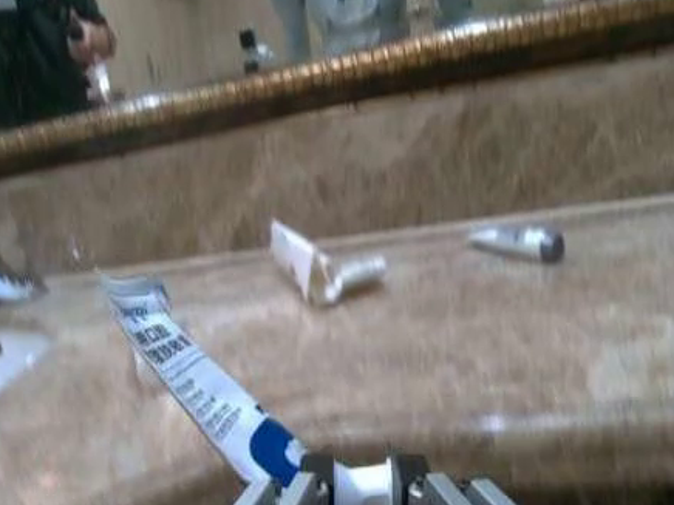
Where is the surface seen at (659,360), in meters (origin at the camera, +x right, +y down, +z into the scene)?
(0.202, 0.051, 0.310)

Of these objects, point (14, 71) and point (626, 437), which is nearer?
point (626, 437)

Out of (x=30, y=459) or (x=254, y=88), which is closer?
(x=30, y=459)

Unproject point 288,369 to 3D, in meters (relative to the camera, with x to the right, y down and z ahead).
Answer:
(-0.039, 0.070, 0.393)

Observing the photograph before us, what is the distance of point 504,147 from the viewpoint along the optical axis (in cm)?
62.3

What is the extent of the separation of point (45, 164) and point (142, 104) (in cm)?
18.8

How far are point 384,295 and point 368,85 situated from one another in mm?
237

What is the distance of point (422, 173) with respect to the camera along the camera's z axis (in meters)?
0.650

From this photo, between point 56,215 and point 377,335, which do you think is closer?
point 377,335

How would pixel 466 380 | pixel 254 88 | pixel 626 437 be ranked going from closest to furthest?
pixel 626 437 → pixel 466 380 → pixel 254 88

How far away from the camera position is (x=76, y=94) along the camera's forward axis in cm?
174.1

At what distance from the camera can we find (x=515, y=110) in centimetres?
61.3

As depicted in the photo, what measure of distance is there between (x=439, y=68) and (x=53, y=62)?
149.3 centimetres

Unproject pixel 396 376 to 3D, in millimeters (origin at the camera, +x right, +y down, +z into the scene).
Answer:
(42, 66, 354)

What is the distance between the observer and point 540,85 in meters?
0.599

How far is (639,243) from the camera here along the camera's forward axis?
487mm

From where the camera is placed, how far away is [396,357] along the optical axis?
0.379 m

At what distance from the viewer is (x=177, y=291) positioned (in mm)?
635

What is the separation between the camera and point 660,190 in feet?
1.912

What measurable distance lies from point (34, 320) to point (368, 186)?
45.0cm

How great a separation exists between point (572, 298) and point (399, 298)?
150 mm

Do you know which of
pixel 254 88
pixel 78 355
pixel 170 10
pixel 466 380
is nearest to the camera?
pixel 466 380

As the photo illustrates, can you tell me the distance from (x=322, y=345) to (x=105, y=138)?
0.475 meters
